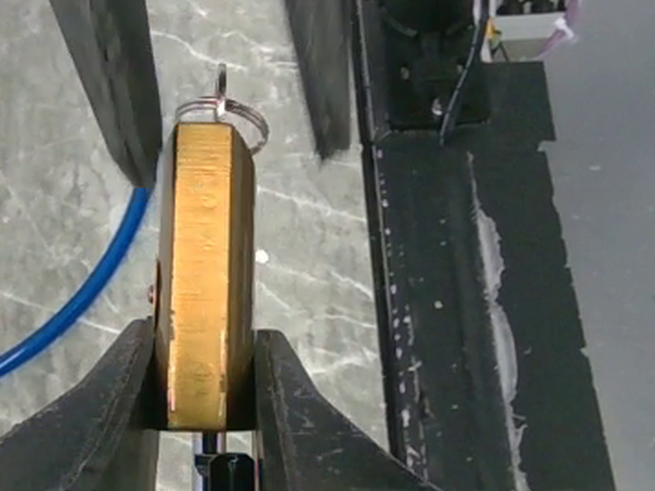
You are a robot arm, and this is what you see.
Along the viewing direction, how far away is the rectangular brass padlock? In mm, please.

about 114 millimetres

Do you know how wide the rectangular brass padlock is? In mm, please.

about 14 millimetres

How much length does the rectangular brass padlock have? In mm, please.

about 44 millimetres

